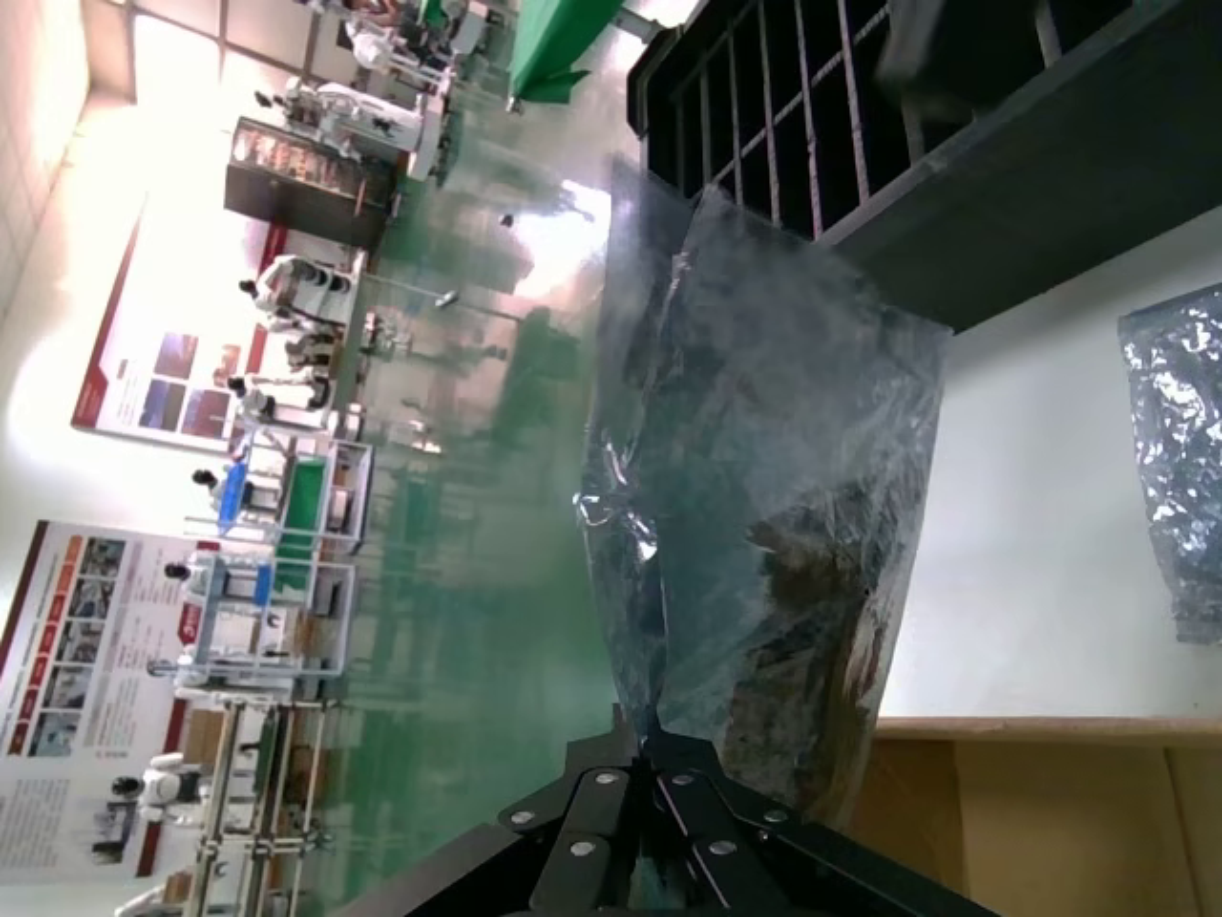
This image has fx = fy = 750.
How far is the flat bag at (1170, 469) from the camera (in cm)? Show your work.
True size ≈ 14.4 cm
Endpoints: (1170, 300), (1170, 591)
Size in pixels = 591 − 300 = 291 px
Distance from the camera = focal length × true size / size in pixels = 750 × 14.4 / 291 = 37.1 cm
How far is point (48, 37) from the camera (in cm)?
615.6
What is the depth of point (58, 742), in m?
6.016
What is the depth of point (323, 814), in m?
5.745
